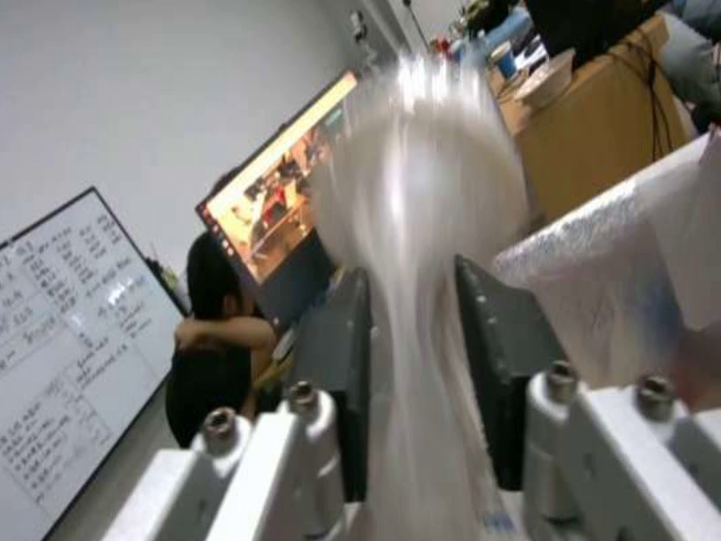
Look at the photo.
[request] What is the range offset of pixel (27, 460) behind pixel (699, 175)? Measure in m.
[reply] Pixel (27, 460) sits 1.59m further back.
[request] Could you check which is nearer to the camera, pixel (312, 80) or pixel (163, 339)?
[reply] Looks like pixel (163, 339).
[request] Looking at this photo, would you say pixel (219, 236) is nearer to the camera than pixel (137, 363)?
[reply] yes
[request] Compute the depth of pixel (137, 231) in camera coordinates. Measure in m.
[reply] It's 2.59m away.
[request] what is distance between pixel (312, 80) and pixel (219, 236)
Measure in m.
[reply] Somewhere around 3.79m.
